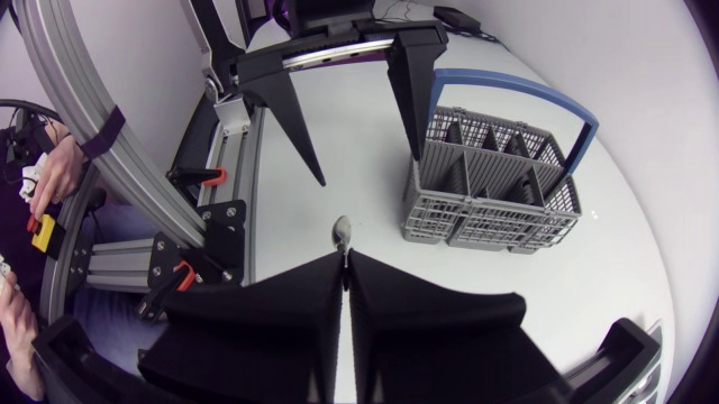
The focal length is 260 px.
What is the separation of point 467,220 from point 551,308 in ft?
0.69

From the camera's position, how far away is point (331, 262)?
8.3 cm

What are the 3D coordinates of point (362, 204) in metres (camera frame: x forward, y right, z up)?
(0.372, 0.019, -0.023)

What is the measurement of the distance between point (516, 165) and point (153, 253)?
50.6 cm

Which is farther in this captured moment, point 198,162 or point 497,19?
point 198,162

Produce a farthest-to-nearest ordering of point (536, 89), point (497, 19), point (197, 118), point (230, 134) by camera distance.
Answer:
point (197, 118)
point (497, 19)
point (230, 134)
point (536, 89)

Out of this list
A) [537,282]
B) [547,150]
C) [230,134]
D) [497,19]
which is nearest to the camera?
[537,282]

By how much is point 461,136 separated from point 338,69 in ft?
1.46

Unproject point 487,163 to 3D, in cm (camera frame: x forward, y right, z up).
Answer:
(28.1, 16.9, 3.2)

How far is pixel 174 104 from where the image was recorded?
142.8cm

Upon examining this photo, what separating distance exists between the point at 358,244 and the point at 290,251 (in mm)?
93

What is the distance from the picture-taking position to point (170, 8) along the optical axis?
111.7 centimetres

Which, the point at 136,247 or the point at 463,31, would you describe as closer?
the point at 136,247

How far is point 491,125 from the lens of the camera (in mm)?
309

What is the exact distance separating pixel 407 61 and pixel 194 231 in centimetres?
24.4

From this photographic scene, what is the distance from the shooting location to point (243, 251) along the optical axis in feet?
0.95

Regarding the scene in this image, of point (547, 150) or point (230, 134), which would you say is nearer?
point (547, 150)

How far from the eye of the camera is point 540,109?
0.52 metres

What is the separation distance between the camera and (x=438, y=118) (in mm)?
331

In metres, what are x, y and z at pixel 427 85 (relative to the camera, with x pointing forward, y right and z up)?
(0.150, 0.050, 0.067)

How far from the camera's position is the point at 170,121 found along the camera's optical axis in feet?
4.56

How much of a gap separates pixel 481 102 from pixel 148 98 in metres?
1.68

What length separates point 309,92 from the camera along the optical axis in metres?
0.56
